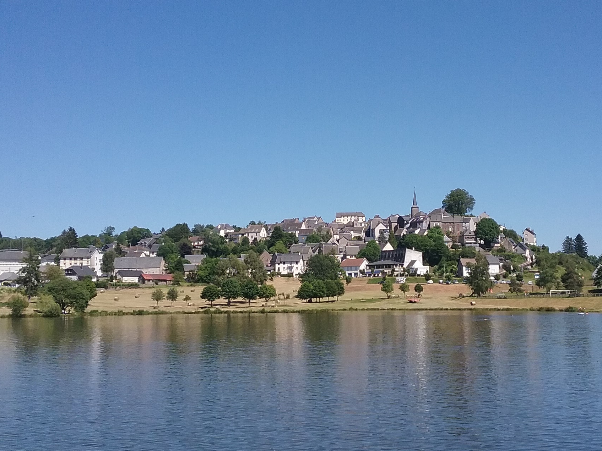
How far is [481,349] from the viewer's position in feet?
189

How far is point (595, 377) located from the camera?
137 feet

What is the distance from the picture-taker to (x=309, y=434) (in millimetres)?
28084

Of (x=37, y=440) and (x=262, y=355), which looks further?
(x=262, y=355)

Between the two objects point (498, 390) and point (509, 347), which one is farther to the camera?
point (509, 347)

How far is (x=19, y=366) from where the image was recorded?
5074 centimetres

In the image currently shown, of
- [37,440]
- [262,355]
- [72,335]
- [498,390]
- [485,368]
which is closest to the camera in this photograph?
[37,440]

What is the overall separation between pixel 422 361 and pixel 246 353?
13342 millimetres

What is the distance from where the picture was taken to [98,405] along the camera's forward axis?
117 ft

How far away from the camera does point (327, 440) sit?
27.0 metres

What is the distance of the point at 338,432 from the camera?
92.8 ft

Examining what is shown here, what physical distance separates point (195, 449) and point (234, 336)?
149 ft

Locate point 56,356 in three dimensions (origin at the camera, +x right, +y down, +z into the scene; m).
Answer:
(-17.16, 9.28, 56.62)

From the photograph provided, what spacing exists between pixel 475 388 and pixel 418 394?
3.50 m

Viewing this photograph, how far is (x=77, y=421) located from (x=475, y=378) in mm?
21117

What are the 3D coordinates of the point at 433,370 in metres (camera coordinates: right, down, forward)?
(7.83, 8.61, 45.91)

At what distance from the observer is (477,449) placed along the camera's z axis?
25382 mm

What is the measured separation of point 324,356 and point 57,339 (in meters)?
28.5

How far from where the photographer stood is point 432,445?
26.1 m

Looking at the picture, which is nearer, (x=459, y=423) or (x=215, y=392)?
(x=459, y=423)

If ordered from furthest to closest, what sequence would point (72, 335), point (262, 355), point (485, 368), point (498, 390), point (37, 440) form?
point (72, 335) > point (262, 355) > point (485, 368) > point (498, 390) > point (37, 440)

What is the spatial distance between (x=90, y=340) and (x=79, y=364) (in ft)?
60.9

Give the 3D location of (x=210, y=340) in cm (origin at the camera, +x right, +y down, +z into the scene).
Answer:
(-777, 992, 6816)
